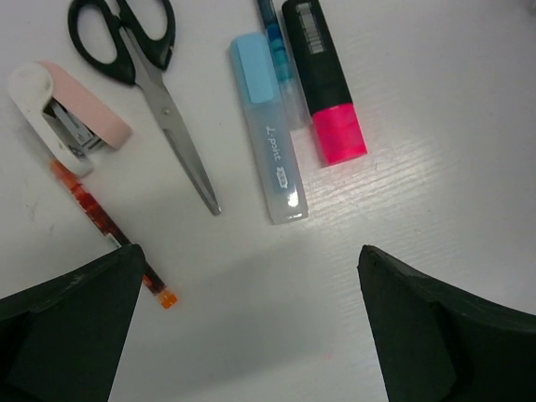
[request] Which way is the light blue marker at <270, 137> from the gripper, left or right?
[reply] right
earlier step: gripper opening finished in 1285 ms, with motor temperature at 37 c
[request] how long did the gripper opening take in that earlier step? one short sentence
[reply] the gripper opening took 1285 ms.
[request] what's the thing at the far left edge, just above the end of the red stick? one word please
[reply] stapler
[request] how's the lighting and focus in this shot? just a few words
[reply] dim and slightly soft
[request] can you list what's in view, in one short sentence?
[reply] there's a pair of scissors, a white and pink stapler, a red stick with orange ends, a clear case with a light blue cap, a thin blue pen, a black and pink marker and two dark gripper fingers on a white surface.
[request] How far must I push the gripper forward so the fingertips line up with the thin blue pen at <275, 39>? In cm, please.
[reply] 14.0
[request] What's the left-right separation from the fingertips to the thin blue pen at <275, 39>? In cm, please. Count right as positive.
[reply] +1.3
